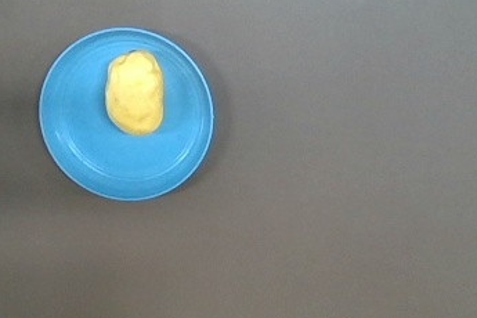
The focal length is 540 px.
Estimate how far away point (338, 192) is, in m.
0.631
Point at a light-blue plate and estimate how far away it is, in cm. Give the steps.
Pixel: (116, 165)
Endpoints: (39, 114), (213, 114)
Size in pixels = 213 - 39 = 174 px
True size ~ 19.9 cm
Depth = focal length * true size / size in pixels = 540 * 19.9 / 174 = 61.8 cm
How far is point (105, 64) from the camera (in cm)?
60.2
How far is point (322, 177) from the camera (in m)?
0.628
